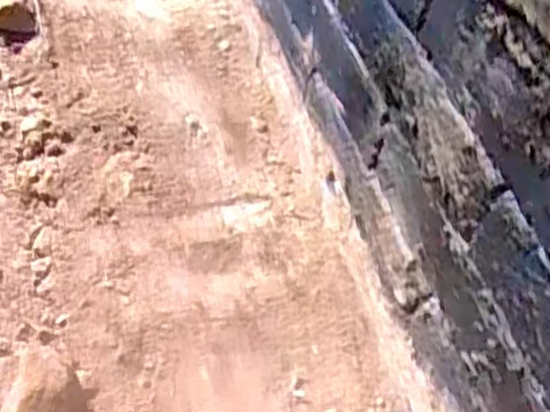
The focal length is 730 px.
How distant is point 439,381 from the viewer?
1.925 ft

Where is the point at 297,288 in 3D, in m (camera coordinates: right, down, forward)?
(0.021, 0.082, 0.721)

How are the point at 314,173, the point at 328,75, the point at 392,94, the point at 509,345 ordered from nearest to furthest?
the point at 509,345 < the point at 392,94 < the point at 328,75 < the point at 314,173

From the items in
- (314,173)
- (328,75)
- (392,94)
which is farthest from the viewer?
(314,173)

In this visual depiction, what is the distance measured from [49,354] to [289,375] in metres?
0.220

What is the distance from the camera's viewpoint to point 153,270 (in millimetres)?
692

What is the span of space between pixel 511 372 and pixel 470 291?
6.3 cm

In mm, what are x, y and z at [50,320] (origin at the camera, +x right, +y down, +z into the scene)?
(-217, 111, 673)

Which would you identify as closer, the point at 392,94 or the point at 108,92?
the point at 392,94

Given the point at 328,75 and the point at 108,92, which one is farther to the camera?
the point at 108,92

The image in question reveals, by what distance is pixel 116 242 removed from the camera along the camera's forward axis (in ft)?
2.329

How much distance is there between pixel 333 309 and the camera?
716mm

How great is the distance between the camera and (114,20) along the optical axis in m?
0.835

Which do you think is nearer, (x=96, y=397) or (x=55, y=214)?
(x=96, y=397)

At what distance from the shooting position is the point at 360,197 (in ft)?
2.180

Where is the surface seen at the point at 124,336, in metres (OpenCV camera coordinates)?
(-0.138, 0.120, 0.645)

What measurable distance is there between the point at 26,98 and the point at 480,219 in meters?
0.497

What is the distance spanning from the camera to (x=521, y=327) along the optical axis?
479mm

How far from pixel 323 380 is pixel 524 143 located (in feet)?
1.019

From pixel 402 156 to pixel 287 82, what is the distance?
9.38 inches

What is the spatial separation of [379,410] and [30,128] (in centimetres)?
45.2

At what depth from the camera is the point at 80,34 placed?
2.659 ft

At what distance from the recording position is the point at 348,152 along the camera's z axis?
674 millimetres
